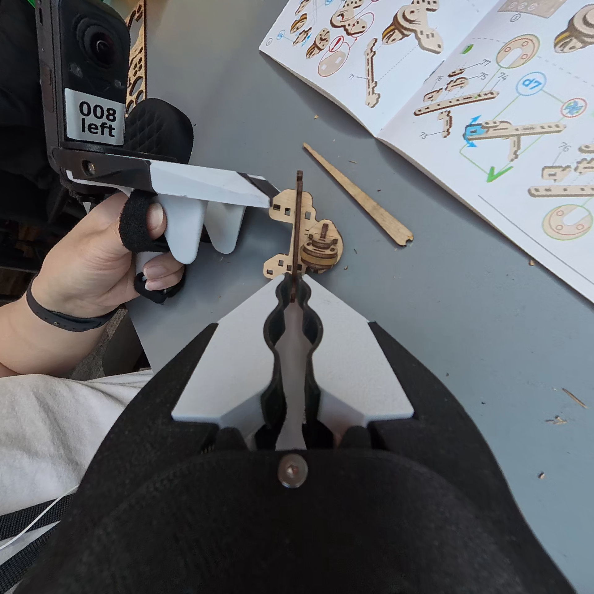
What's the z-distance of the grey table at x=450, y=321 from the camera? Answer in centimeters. about 12.3 cm
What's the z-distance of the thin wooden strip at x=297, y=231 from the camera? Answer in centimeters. about 14.0 cm
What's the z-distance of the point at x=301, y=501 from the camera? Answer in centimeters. about 4.6 cm
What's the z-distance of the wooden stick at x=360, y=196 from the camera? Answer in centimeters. about 15.1 cm
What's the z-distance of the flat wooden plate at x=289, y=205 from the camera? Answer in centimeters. about 14.1 cm
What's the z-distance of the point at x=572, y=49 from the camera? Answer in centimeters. about 10.6 cm
